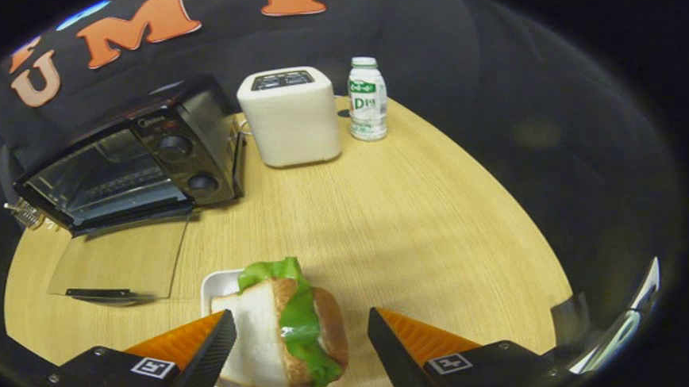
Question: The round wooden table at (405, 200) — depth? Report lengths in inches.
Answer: About 12.6 in.

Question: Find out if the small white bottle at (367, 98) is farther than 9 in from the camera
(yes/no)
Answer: Yes.

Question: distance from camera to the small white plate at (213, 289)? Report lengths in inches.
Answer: About 8.2 in.

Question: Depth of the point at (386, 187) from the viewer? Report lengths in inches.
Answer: About 13.3 in.

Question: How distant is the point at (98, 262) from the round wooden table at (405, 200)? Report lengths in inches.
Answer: About 18.7 in.

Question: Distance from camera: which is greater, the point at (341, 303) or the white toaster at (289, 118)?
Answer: The white toaster at (289, 118).

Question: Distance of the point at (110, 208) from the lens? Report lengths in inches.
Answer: About 11.8 in.

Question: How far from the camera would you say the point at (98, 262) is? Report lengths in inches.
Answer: About 10.2 in.

